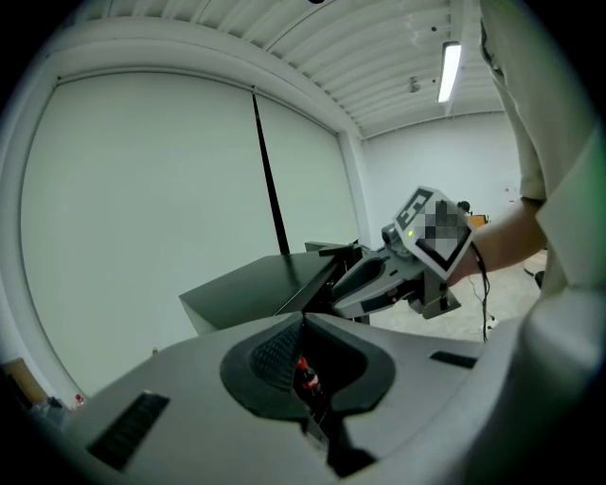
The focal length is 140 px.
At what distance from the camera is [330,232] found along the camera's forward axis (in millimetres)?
1835

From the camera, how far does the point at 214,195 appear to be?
831 mm

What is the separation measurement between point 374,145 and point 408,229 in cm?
373.1

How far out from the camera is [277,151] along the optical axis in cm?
124.6

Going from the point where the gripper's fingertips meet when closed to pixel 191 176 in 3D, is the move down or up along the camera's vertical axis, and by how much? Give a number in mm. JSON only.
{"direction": "up", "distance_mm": 462}

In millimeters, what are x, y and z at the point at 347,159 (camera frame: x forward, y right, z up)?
(2370, 821, 1530)

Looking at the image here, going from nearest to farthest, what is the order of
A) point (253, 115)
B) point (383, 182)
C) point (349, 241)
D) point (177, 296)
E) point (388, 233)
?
point (388, 233) → point (177, 296) → point (253, 115) → point (349, 241) → point (383, 182)

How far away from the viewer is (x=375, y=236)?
2682 millimetres

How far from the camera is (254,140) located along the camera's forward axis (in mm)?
1069

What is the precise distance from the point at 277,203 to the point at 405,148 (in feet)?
10.363

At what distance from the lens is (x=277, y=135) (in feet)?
4.113

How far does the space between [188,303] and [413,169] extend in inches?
147.60

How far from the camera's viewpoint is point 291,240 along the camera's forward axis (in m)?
1.305

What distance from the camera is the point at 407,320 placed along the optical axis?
117.3cm

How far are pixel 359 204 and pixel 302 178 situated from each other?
1426mm

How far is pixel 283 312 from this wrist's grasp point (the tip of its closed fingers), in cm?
11.1

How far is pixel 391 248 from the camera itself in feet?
0.596

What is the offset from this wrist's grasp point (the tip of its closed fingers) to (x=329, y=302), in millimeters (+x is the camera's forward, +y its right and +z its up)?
(370, 86, -162)

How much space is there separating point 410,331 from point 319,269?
1.448 m

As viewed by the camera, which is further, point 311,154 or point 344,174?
point 344,174

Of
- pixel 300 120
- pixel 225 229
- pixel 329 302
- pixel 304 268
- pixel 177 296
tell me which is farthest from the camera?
pixel 300 120

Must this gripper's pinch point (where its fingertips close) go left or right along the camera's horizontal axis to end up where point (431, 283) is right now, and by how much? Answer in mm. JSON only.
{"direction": "right", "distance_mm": 132}

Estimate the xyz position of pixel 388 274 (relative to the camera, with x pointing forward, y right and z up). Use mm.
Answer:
(158, 105, -39)

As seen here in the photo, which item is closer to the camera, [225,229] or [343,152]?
[225,229]

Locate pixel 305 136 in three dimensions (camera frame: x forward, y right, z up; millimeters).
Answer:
(1603, 35, 1362)

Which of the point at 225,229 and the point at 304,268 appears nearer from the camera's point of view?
the point at 304,268

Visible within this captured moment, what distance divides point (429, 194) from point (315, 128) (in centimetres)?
237.7
